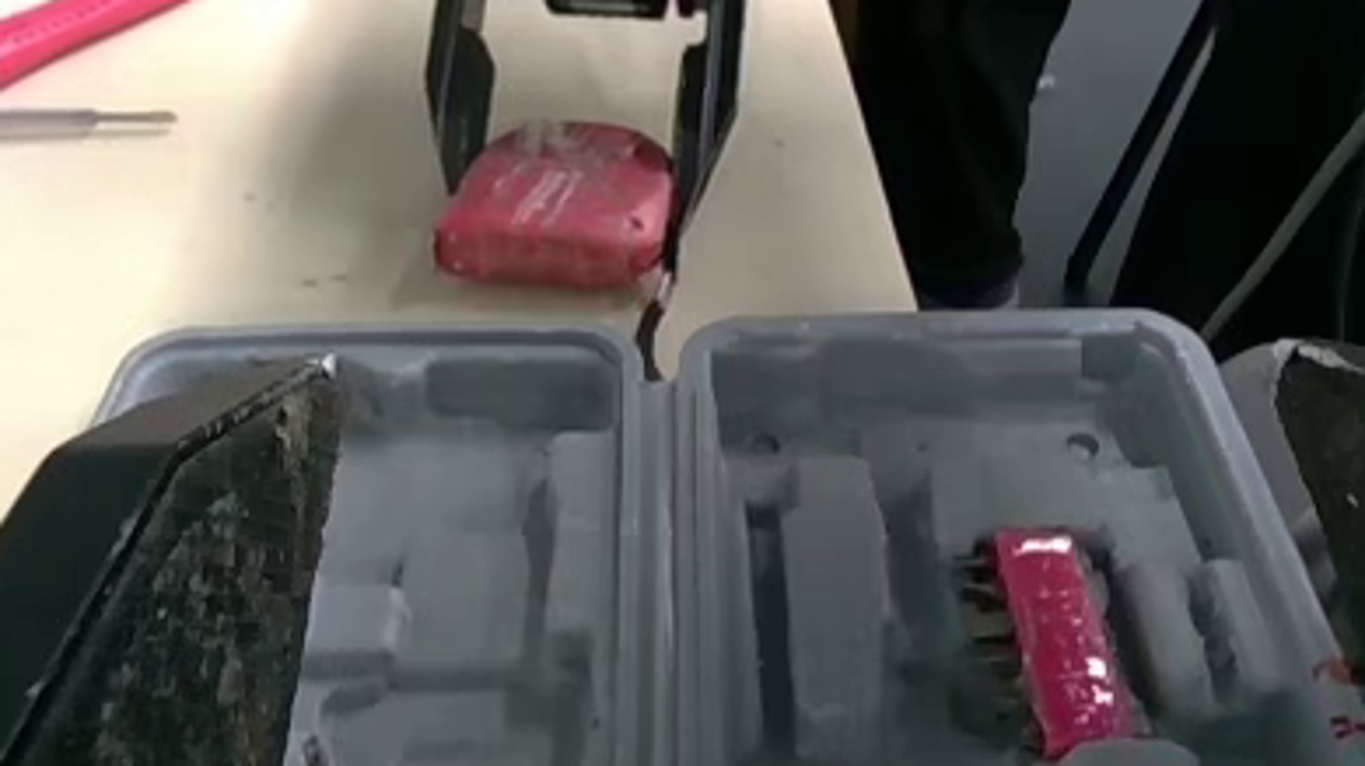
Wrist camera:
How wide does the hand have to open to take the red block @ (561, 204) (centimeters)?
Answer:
The red block @ (561, 204): about 5.6 cm.
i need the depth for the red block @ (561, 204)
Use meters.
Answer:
0.350 m.
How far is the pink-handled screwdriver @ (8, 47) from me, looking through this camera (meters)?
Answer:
0.433 m from the camera.
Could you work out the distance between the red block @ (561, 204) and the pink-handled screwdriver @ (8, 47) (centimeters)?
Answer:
Just about 20.8 cm.
